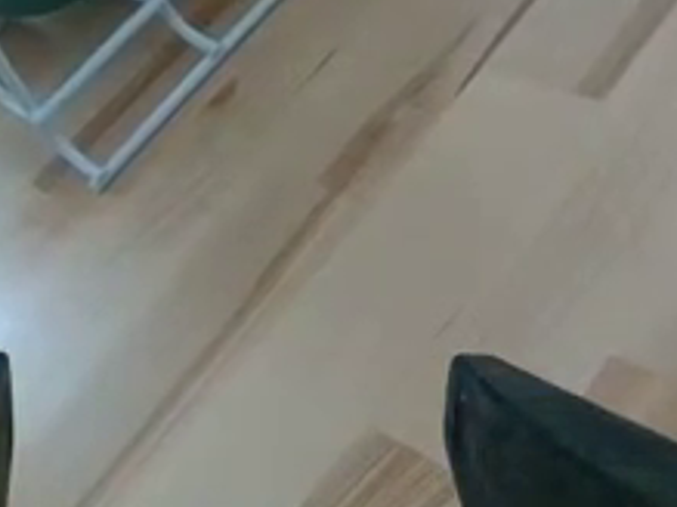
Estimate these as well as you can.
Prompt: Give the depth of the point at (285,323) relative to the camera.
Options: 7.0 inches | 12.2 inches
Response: 12.2 inches

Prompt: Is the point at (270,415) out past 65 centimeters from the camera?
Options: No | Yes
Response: No

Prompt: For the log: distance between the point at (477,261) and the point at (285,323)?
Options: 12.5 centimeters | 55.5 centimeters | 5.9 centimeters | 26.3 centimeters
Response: 5.9 centimeters

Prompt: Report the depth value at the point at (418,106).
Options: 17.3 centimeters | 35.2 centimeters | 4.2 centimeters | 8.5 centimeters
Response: 35.2 centimeters

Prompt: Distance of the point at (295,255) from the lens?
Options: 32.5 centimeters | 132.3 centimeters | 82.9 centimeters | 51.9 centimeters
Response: 32.5 centimeters

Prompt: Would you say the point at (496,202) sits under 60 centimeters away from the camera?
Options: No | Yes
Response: Yes

